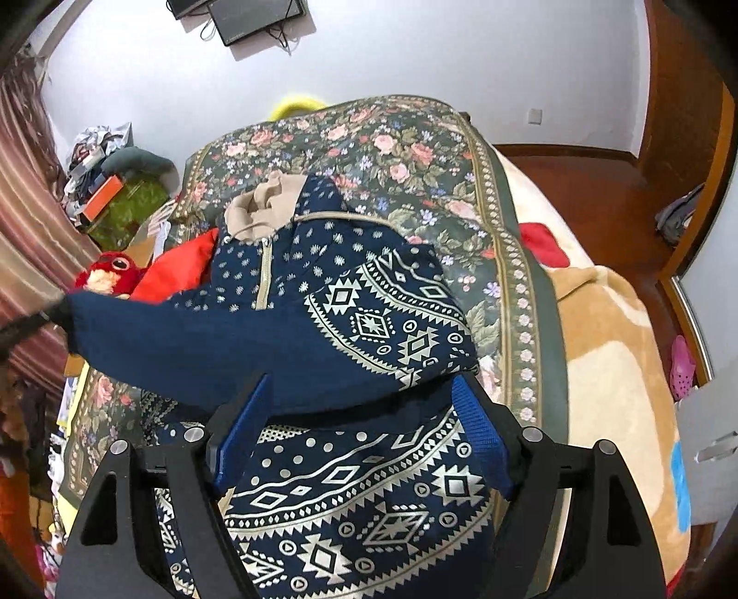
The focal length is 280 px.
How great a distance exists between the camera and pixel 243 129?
24.58 inches

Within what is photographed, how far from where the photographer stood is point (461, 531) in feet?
0.44

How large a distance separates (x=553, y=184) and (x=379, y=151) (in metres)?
1.18

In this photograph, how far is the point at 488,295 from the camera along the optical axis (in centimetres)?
27.2

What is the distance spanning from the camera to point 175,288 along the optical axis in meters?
0.40

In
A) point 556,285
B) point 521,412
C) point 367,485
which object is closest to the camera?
point 367,485

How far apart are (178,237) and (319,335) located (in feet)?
1.74

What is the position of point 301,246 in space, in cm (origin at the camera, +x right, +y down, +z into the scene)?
(-6.7, -6.9, 32.3)

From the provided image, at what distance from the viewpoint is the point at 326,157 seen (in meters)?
0.50

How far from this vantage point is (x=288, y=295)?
0.996 feet

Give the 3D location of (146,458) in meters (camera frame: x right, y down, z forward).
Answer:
(-0.062, 0.045, 0.057)

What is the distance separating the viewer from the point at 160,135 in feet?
3.79

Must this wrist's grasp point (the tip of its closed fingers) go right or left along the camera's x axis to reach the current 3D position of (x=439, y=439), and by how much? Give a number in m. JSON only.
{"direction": "right", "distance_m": 0.059}

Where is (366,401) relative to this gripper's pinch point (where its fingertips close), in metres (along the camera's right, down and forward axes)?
(0.004, 0.035, 0.074)

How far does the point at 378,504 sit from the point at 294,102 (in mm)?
1524

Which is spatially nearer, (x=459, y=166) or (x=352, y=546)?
(x=352, y=546)

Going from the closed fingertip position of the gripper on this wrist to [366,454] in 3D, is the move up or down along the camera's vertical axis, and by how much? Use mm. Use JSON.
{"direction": "down", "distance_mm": 74}

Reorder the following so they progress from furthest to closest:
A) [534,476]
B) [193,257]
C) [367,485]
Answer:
[193,257], [367,485], [534,476]

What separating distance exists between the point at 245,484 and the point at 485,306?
0.27 metres

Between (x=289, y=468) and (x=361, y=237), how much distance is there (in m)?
0.24

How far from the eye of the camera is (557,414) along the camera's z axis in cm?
18.3

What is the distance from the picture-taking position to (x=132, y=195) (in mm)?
1165

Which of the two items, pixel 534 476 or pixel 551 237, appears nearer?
pixel 534 476

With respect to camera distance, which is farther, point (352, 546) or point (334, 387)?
point (334, 387)

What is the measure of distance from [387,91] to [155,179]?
58.14 inches

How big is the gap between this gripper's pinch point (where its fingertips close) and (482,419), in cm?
6.2

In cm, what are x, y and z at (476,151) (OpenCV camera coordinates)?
(22.4, -29.5, 45.8)
